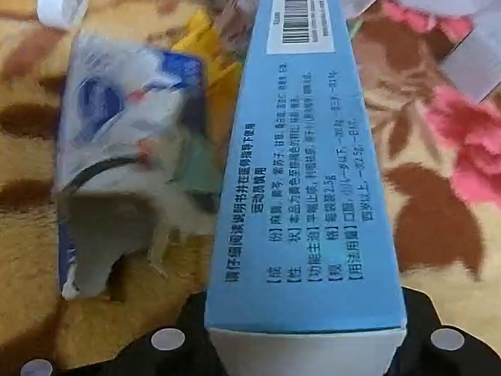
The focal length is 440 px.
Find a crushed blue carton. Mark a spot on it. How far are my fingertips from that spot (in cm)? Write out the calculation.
Where the fingertips would meet: pixel (308, 267), depth ~ 13.1 cm
Crushed blue carton: pixel (305, 314), depth ~ 6.3 cm
Ahead = object depth - fingertip depth = 6.3 - 13.1 = -6.8 cm
Right of the fingertips ~ 0.0 cm
Down from the fingertips ~ -1.0 cm
Total distance = sqrt(ahead**2 + right**2 + down**2) = sqrt((-6.8)**2 + 0.0**2 + (-1.0)**2) = 6.9 cm
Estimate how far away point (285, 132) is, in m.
0.093
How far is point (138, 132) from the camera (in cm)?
12.6
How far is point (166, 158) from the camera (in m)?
0.125
